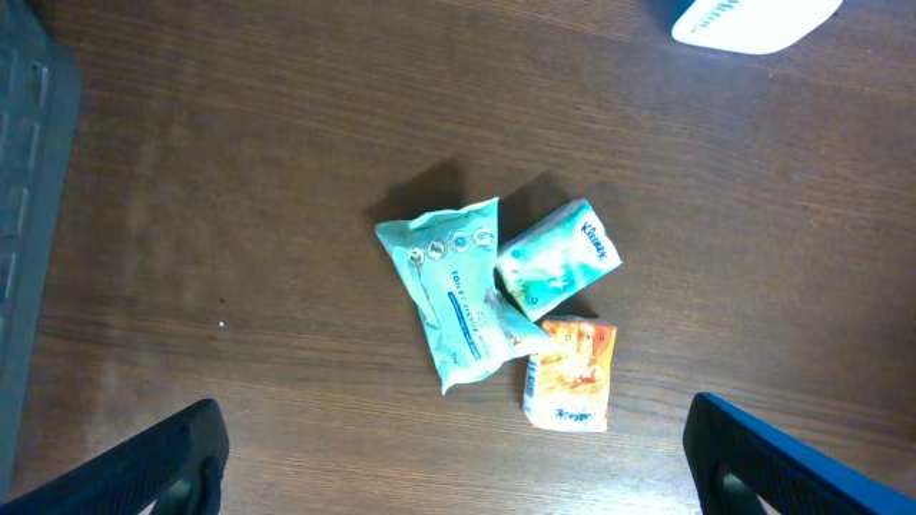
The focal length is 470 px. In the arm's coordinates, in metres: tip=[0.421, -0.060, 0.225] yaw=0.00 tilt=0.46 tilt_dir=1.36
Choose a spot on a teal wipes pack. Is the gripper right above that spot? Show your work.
Teal wipes pack: pixel (440, 245)
Where the gripper would land: (424, 308)
Offset right in the picture ≈ 0.009 m
Offset up in the picture ≈ 0.041 m
Picture right, in the arm's axes = (cos(yaw), sin(yaw)) = (cos(0.00), sin(0.00)) = (1.000, 0.000)
Picture up, in the arm's axes = (-sin(yaw), cos(yaw)) = (0.000, 1.000)
Move = offset right * picture right + offset up * picture up = 0.009 * (1.000, 0.000) + 0.041 * (0.000, 1.000) = (0.009, 0.041) m
Goal = tip + move = (0.421, -0.060) + (0.009, 0.041) = (0.430, -0.019) m
Distance to move = sqrt(0.009^2 + 0.041^2) = 0.042 m
Lined up (within 0.02 m)? 0.042 >= 0.02, so no
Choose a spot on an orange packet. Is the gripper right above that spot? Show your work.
Orange packet: pixel (567, 385)
Where the gripper would land: (424, 308)
Offset right in the picture ≈ 0.096 m
Offset up in the picture ≈ -0.053 m
Picture right, in the arm's axes = (cos(yaw), sin(yaw)) = (cos(0.00), sin(0.00)) = (1.000, 0.000)
Picture up, in the arm's axes = (-sin(yaw), cos(yaw)) = (0.000, 1.000)
Move = offset right * picture right + offset up * picture up = 0.096 * (1.000, 0.000) + (-0.053) * (0.000, 1.000) = (0.096, -0.053) m
Goal = tip + move = (0.421, -0.060) + (0.096, -0.053) = (0.517, -0.113) m
Distance to move = sqrt(0.096^2 + (-0.053)^2) = 0.110 m
Lined up (within 0.02 m)? 0.110 >= 0.02, so no
